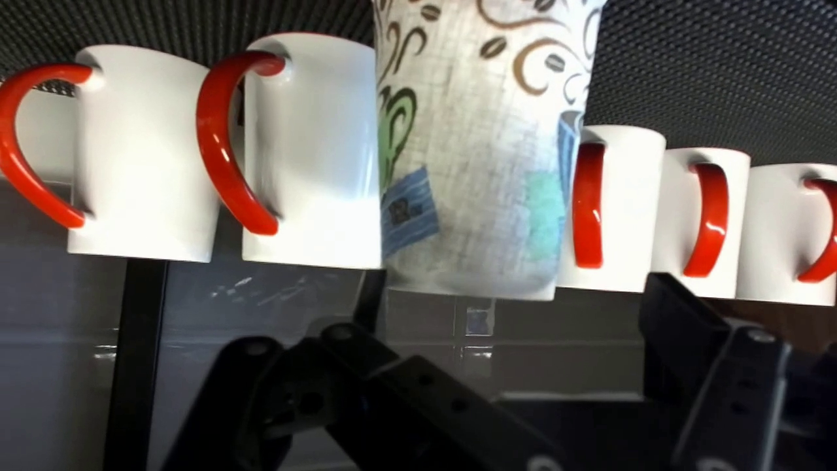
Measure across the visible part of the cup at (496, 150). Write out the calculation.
True size ~ 6.2 cm
Edge pixels: (379, 150), (577, 150)
Apparent size = 577 - 379 = 198 px
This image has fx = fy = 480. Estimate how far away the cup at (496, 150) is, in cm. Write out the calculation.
Distance from the camera = focal length * true size / apparent size = 480 * 6.2 / 198 = 15.0 cm
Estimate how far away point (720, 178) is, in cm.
32.3
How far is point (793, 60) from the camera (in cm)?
21.7
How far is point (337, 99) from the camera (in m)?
0.23
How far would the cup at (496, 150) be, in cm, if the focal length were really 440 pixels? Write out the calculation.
Distance from the camera = focal length * true size / apparent size = 440 * 6.2 / 198 = 13.8 cm
